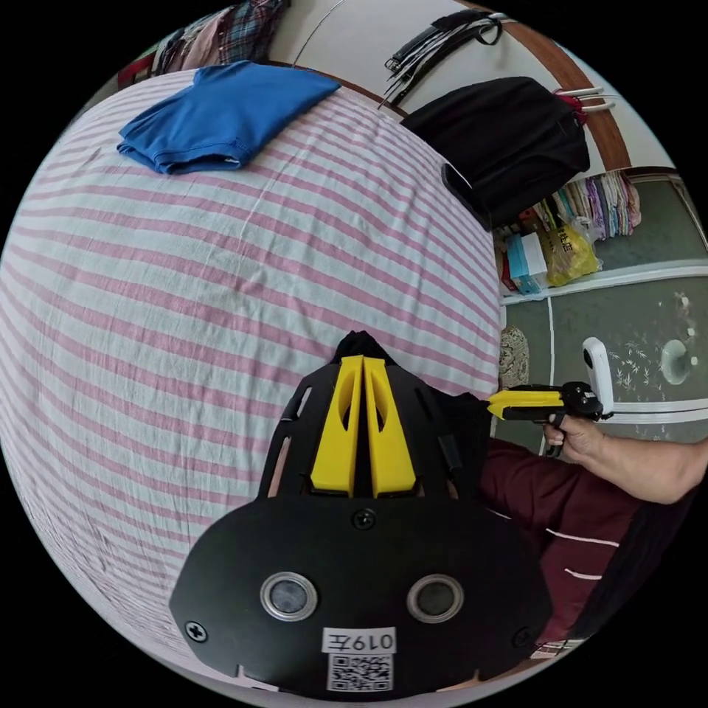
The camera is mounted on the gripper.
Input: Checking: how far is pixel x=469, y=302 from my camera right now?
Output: I'd say 32.3 centimetres.
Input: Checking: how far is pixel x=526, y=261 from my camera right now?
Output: I'd say 112.4 centimetres.
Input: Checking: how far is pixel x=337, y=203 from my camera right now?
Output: I'd say 21.1 centimetres.
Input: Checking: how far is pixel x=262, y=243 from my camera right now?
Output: I'd say 17.9 centimetres.
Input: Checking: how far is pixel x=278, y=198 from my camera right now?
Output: I'd say 18.1 centimetres.
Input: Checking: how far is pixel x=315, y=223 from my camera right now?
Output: I'd say 20.1 centimetres.
